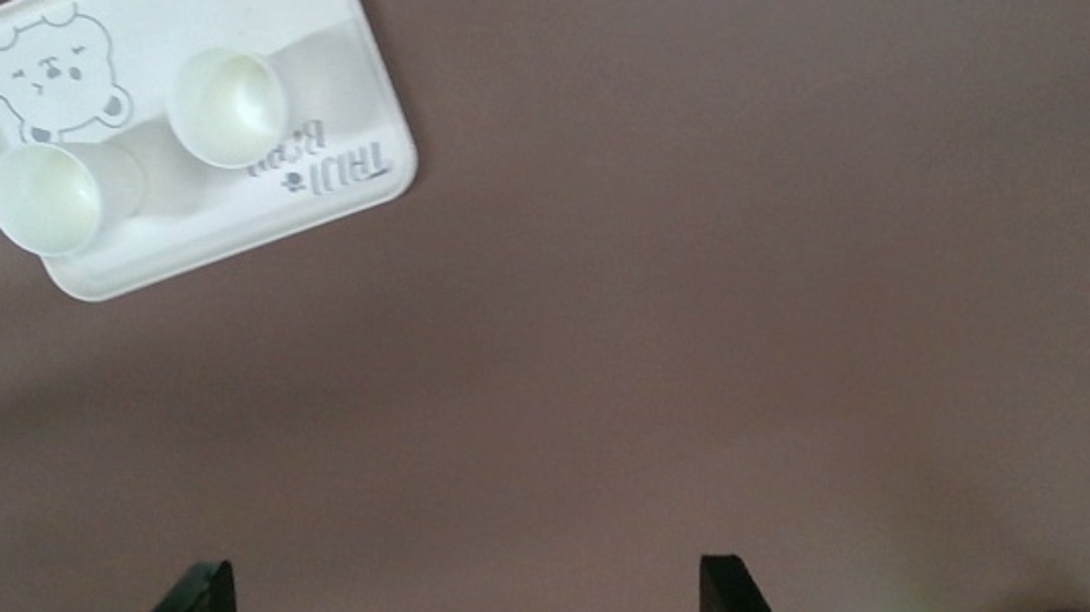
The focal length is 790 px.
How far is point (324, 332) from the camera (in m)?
0.624
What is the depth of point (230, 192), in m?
0.595
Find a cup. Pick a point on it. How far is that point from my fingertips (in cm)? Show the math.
Where the fingertips would meet: at (469, 572), depth ≈ 16.4 cm
Cup: at (57, 196), depth ≈ 53.1 cm
Forward = object depth - fingertip depth = 53.1 - 16.4 = 36.7 cm
Right of the fingertips ≈ -30.4 cm
Down from the fingertips ≈ -12.1 cm
Total distance = sqrt(forward^2 + right^2 + down^2) = sqrt(36.7^2 + (-30.4)^2 + (-12.1)^2) = 49.2 cm
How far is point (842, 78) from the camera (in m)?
0.548
